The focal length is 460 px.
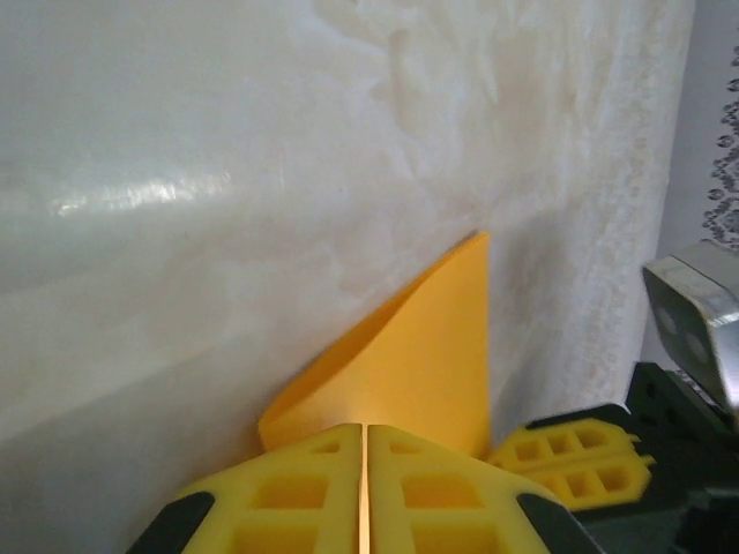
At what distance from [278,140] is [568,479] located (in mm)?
150

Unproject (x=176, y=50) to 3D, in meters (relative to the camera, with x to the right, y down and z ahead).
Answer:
(-0.026, -0.033, 0.064)

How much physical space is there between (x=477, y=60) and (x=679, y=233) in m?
0.551

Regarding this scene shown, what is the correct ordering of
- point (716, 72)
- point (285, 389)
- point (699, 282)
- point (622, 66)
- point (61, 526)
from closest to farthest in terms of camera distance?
point (61, 526), point (285, 389), point (699, 282), point (622, 66), point (716, 72)

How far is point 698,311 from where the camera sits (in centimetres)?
13.4

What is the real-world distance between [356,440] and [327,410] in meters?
0.017

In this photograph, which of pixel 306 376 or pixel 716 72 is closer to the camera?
pixel 306 376

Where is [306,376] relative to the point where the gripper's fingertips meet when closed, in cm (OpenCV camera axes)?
(-1.2, -1.4, 0.1)

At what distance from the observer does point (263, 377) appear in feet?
0.285

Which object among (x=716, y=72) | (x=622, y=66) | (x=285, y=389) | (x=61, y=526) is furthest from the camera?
(x=716, y=72)

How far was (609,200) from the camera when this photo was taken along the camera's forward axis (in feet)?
0.956

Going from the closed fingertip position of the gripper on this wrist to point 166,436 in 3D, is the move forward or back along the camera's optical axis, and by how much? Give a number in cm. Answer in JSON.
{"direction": "back", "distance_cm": 2.1}

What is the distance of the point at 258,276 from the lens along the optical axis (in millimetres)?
82

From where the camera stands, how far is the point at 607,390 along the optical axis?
1.340 ft

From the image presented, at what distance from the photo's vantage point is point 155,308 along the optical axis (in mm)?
68

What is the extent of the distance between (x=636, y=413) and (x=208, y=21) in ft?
0.687

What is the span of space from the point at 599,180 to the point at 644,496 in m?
0.183

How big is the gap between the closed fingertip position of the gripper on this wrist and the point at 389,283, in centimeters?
4.0

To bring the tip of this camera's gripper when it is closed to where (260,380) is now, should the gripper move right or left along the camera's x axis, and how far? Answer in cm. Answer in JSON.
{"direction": "left", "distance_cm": 2.0}

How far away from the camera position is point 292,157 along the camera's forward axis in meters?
0.084

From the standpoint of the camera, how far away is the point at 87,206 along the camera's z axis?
0.192 feet

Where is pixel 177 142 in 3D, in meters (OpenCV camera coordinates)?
(-0.027, -0.020, 0.066)

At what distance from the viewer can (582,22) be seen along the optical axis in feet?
0.645

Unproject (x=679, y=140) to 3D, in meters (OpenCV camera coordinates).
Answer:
(0.371, -0.164, 0.525)

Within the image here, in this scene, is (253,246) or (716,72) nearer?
(253,246)

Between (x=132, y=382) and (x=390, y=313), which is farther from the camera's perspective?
(x=390, y=313)

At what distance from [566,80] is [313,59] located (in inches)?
5.94
